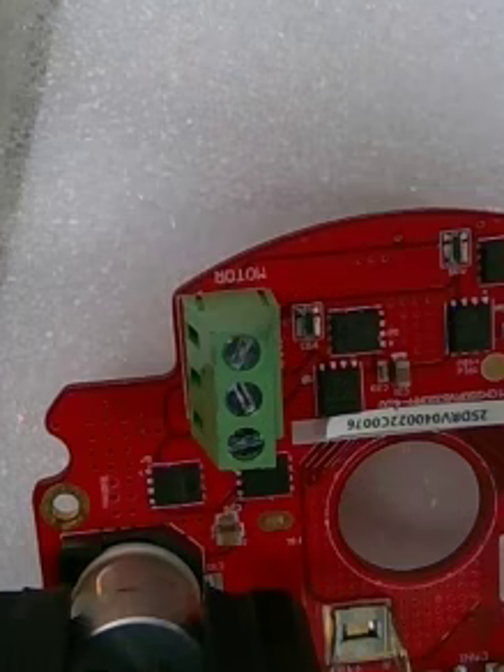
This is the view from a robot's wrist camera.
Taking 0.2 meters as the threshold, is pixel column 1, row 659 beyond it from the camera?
No
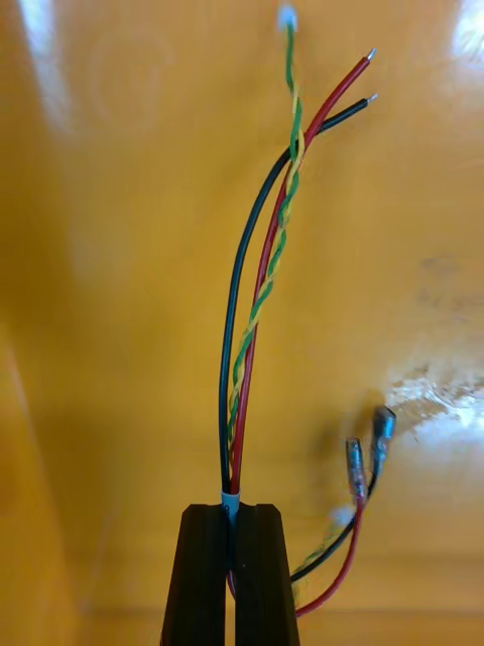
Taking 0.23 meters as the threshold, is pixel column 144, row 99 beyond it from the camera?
No
